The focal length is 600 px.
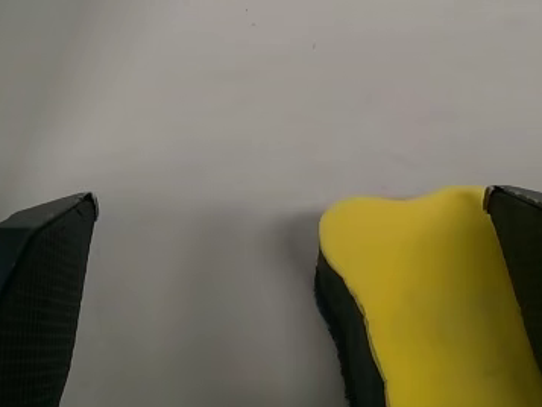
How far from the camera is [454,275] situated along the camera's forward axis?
105mm

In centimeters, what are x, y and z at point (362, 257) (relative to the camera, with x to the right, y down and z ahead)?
(1.6, 0.9, 10.6)

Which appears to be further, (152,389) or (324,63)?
(324,63)

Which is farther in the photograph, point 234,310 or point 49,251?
point 234,310

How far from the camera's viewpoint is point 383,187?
131mm

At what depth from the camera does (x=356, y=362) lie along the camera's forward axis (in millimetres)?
100

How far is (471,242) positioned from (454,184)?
0.03 meters

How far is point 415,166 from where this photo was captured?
0.438ft

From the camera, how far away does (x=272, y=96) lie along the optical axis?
0.14m

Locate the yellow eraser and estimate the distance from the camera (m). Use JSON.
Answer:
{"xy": [434, 327], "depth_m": 0.099}

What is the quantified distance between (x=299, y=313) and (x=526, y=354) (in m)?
0.04

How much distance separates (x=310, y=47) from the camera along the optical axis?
150mm

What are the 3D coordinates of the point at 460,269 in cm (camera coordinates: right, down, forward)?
(3.2, 1.1, 10.6)

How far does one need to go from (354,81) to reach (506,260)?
0.06 metres

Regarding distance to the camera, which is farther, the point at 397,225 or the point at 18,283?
the point at 397,225

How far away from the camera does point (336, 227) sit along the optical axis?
10.9cm

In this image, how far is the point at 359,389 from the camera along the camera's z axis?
9.9 centimetres

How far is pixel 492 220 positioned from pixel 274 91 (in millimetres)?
59
